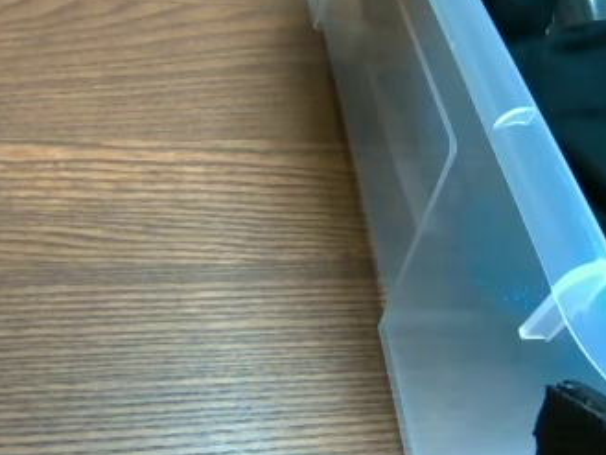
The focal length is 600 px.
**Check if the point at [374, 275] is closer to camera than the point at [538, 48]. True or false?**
False

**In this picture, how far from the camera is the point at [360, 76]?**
Approximately 28.8 cm

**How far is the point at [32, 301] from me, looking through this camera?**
Approximately 22.7 cm

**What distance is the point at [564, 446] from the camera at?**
Approximately 9.3 cm

